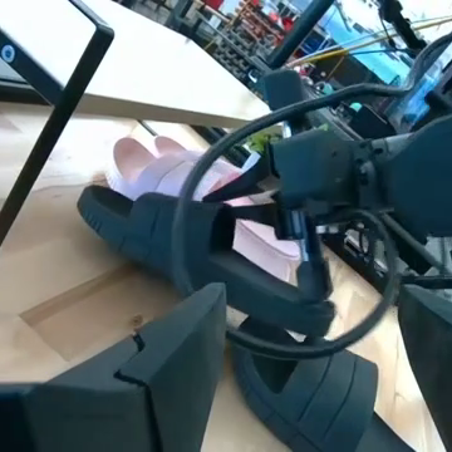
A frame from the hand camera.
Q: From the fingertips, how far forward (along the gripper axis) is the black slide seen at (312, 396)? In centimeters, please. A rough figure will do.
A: 16 cm
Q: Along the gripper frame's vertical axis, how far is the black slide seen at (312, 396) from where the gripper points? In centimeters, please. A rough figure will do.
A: down 17 cm
